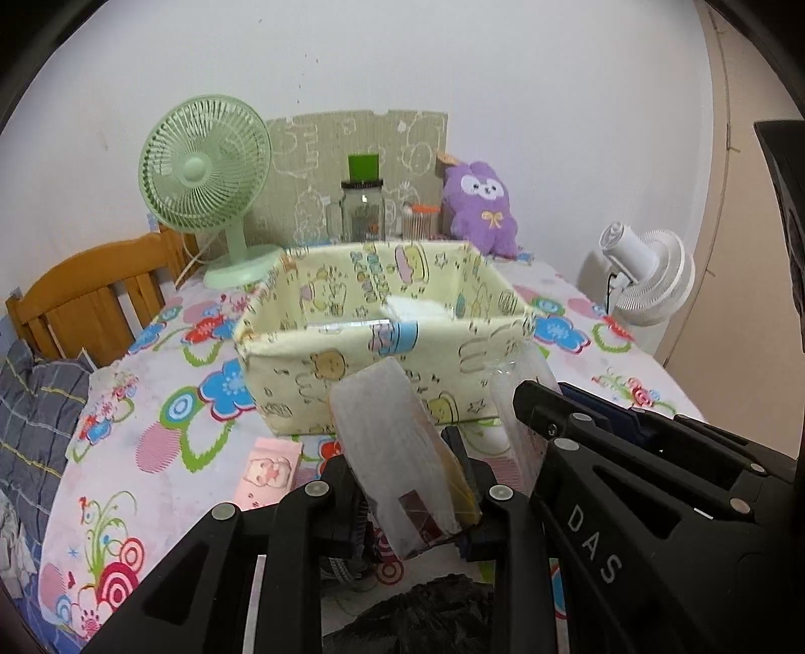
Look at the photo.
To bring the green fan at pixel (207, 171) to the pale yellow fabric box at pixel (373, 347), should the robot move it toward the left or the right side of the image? right
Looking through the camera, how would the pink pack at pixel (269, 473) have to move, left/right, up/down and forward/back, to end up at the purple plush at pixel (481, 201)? 9.3 inches to the right, 14.4 inches up, 12.9 inches forward
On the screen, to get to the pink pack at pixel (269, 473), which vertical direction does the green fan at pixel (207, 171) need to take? down
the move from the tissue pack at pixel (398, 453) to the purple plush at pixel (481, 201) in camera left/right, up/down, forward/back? 5.6 inches to the right, 12.0 inches up, 17.4 inches forward
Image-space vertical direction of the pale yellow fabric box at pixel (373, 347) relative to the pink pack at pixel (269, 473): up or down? up
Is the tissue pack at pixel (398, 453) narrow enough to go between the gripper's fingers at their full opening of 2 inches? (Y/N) Y
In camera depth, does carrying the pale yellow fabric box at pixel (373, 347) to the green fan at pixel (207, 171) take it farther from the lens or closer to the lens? farther
